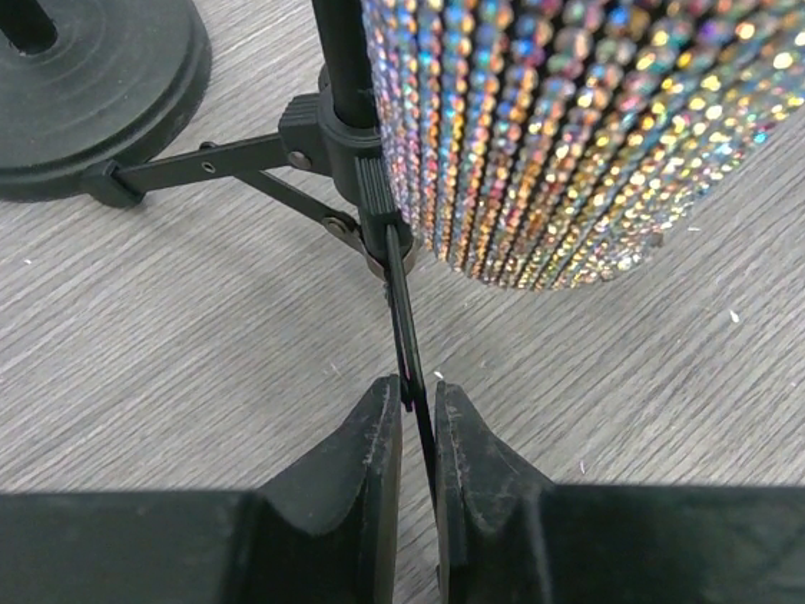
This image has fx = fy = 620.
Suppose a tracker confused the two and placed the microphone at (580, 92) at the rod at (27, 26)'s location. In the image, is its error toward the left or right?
left
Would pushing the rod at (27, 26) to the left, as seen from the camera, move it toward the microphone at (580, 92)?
no
